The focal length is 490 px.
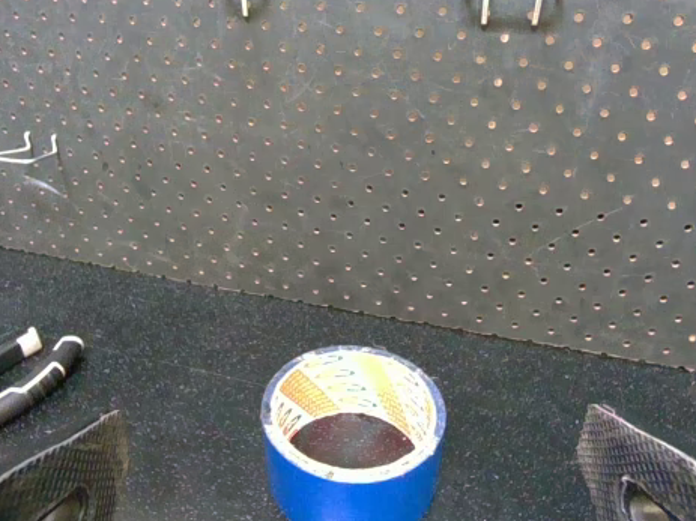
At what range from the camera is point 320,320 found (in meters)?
0.39

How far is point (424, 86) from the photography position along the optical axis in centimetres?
31.4

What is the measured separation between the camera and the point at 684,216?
301 mm

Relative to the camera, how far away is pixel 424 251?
35.9 centimetres

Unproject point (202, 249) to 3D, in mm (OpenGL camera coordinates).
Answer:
(-122, 9, -414)

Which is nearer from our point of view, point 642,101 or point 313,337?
point 642,101

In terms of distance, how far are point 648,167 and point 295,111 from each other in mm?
230

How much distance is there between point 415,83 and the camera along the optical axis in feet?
1.04

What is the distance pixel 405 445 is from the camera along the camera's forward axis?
11.14 inches

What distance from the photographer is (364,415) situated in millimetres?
301

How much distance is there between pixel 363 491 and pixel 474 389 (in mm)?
144

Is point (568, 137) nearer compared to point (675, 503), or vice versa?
point (675, 503)

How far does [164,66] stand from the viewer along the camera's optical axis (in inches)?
14.13

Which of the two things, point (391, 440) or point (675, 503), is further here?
point (391, 440)

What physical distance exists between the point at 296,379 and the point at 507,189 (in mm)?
185

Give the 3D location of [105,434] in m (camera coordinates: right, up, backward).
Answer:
(-0.044, -0.032, -0.089)

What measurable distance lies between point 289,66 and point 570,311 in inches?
10.20

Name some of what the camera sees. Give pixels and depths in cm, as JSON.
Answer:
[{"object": "tape", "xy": [355, 434], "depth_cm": 28.9}]
